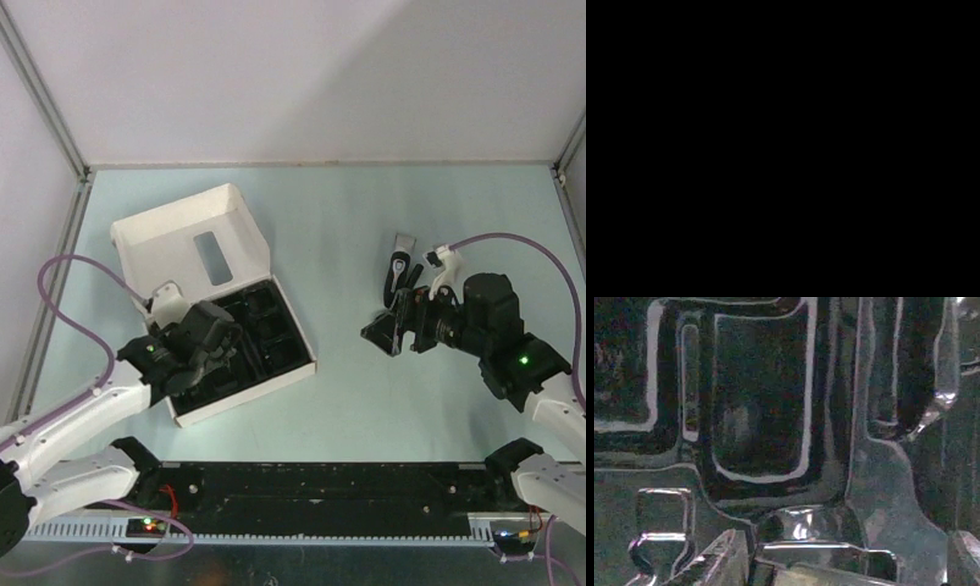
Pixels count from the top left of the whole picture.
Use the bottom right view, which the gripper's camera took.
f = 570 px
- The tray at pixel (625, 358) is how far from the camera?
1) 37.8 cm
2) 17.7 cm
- 2
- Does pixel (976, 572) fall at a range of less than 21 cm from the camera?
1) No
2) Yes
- 2
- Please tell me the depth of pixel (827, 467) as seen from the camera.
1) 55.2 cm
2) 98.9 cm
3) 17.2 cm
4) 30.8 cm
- 3
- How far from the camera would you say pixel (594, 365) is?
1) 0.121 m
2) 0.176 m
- 2
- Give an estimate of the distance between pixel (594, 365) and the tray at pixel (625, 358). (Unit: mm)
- 9 mm
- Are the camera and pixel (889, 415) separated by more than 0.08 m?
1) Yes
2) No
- 1
